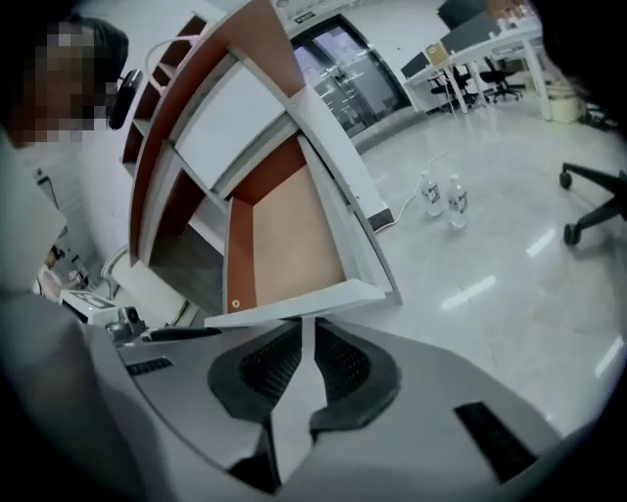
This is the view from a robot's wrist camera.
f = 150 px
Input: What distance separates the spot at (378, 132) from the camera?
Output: Approximately 237.8 centimetres.
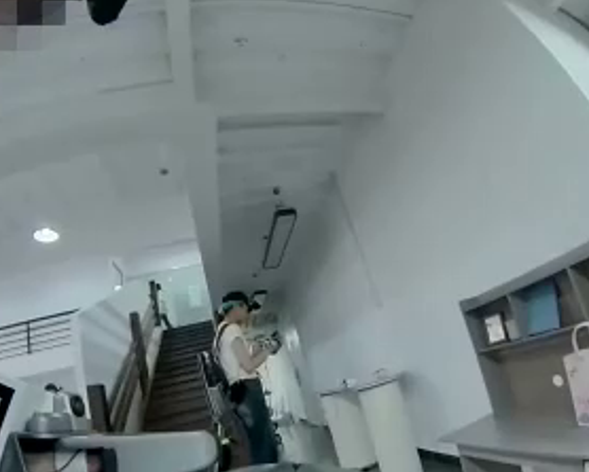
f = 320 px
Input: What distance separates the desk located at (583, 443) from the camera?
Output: Approximately 62.9 centimetres.
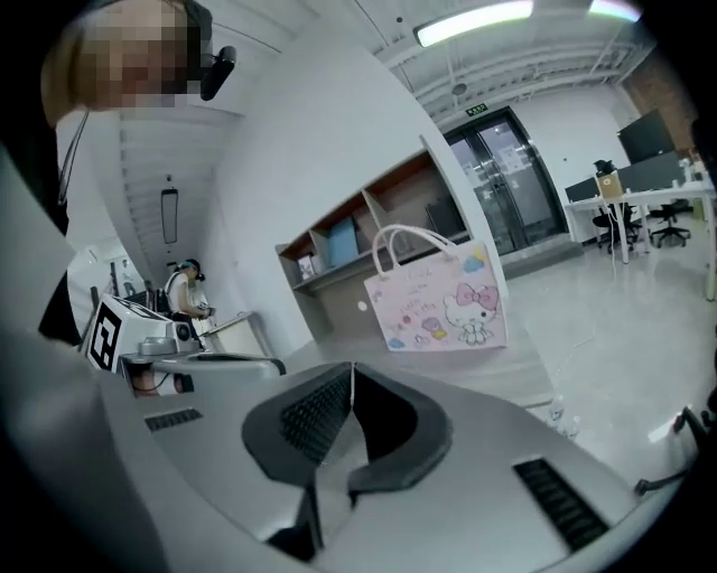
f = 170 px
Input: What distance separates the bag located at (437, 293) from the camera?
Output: Approximately 39.8 centimetres.
